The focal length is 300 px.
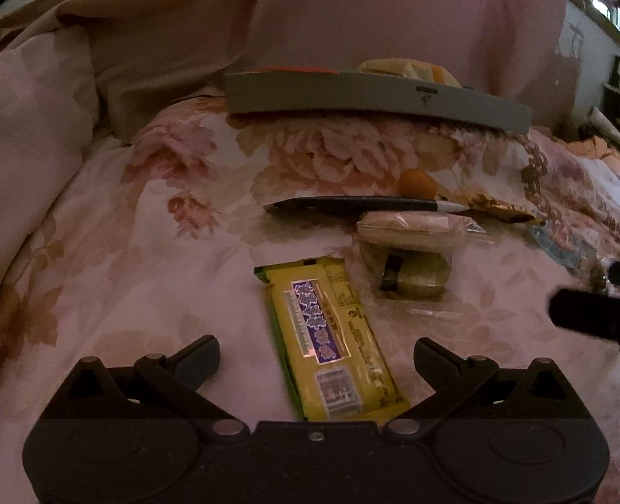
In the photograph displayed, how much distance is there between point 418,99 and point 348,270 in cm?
18.0

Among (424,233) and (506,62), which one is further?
(506,62)

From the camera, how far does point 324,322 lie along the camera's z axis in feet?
0.510

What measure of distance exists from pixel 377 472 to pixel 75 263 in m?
0.252

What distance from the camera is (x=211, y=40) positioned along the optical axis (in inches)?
13.08

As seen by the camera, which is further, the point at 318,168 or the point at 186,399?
the point at 318,168

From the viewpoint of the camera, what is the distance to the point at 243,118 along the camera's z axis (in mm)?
259

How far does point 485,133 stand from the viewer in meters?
0.281

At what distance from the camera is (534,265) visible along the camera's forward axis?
0.709ft

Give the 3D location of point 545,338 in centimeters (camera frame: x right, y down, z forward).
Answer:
(16.9, 5.9, 15.9)

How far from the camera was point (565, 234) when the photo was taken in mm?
240

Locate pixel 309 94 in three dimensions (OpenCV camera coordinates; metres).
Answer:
(-0.001, -0.136, 0.234)

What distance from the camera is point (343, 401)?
12.6 centimetres

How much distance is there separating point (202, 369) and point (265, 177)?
0.194 metres

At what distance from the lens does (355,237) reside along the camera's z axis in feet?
0.741

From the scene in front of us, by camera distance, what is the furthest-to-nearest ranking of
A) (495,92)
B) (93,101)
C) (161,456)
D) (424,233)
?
(495,92) → (93,101) → (424,233) → (161,456)

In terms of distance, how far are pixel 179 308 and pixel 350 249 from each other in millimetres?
124

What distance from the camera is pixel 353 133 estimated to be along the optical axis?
27.0 cm

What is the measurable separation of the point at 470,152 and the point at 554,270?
0.504ft

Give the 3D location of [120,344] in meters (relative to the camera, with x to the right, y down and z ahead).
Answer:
(-0.103, 0.049, 0.134)

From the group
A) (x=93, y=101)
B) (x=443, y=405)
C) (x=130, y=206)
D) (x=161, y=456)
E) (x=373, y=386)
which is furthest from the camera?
(x=93, y=101)

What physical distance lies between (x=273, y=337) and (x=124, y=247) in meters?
0.147

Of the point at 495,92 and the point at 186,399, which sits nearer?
the point at 186,399
